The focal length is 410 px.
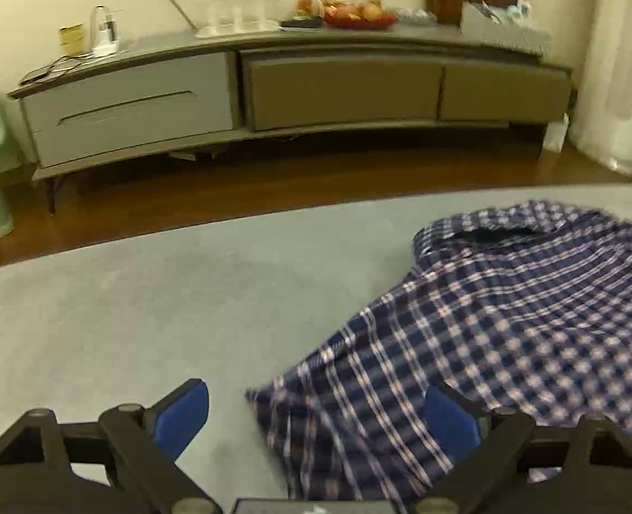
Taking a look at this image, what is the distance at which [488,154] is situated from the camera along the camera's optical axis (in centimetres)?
133.8

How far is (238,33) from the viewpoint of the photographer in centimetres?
100.4

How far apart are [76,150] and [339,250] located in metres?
1.070

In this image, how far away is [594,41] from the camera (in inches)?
47.32

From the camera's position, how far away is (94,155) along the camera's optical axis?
1023 millimetres

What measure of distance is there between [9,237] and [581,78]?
7.654ft

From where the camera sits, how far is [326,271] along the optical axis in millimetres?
224

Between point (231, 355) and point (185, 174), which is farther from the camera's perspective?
point (185, 174)

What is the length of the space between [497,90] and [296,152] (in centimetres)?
68.2

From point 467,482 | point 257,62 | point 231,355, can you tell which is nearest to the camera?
point 467,482

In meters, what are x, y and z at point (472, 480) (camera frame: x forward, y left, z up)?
(0.062, -0.028, -0.039)

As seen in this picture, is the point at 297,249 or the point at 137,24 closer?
the point at 297,249

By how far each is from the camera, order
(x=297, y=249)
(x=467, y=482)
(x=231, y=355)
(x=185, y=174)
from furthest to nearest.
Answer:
(x=185, y=174) → (x=297, y=249) → (x=231, y=355) → (x=467, y=482)

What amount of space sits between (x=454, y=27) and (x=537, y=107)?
1.295 feet

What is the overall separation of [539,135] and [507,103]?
332 millimetres

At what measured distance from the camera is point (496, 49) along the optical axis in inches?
42.70

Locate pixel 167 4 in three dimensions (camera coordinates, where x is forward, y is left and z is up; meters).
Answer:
(1.066, 0.462, 0.808)

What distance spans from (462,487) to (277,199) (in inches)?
42.73

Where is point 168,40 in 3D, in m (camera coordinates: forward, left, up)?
(1.010, 0.417, 0.627)

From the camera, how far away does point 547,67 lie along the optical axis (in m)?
1.118

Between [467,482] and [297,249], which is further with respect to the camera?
[297,249]

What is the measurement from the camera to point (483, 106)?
45.87 inches

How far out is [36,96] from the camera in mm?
866
